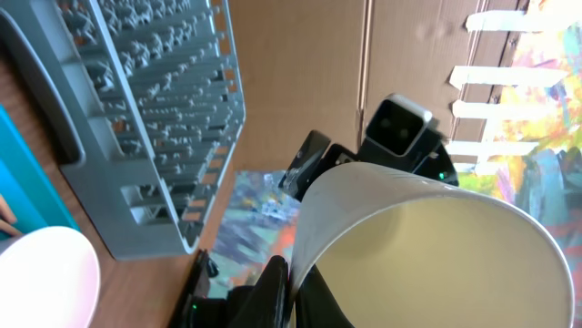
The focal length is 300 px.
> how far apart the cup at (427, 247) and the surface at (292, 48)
85.6 centimeters
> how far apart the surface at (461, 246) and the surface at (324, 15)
85.9 centimeters
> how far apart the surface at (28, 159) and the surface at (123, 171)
8.0 centimeters
